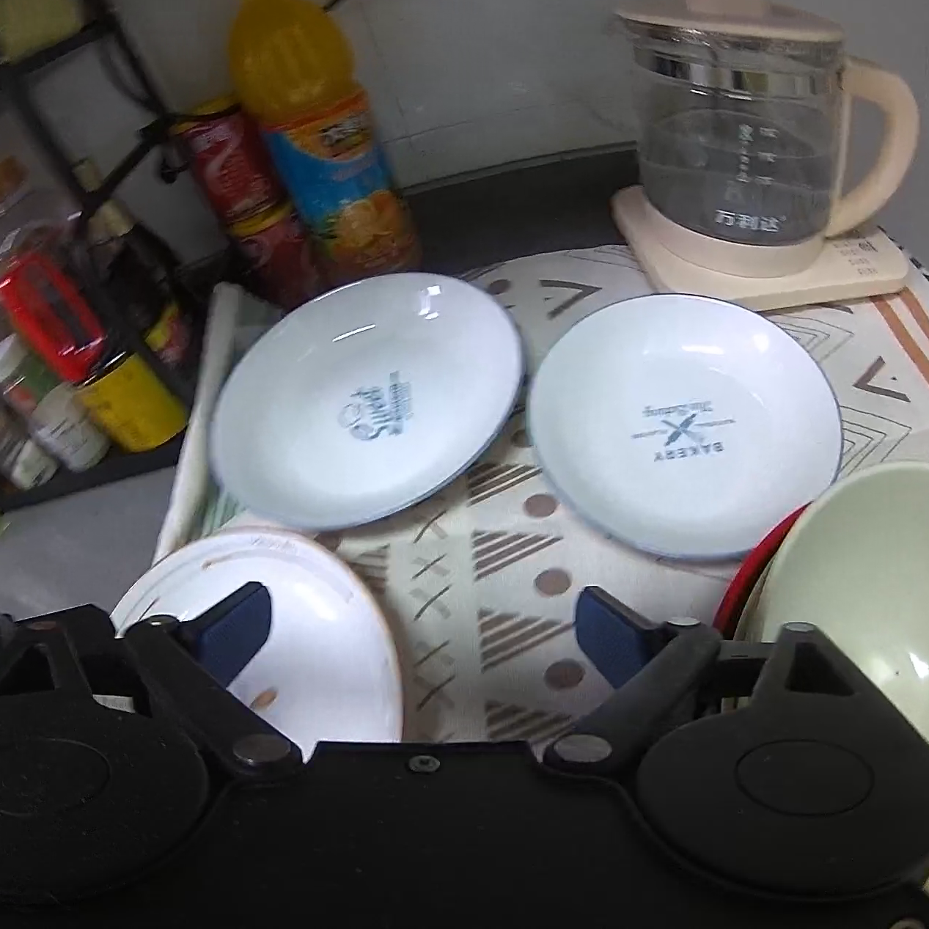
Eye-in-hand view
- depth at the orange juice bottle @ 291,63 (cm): 27
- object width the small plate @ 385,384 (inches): 8
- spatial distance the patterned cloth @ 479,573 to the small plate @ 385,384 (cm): 15
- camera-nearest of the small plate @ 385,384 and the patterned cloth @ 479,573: patterned cloth
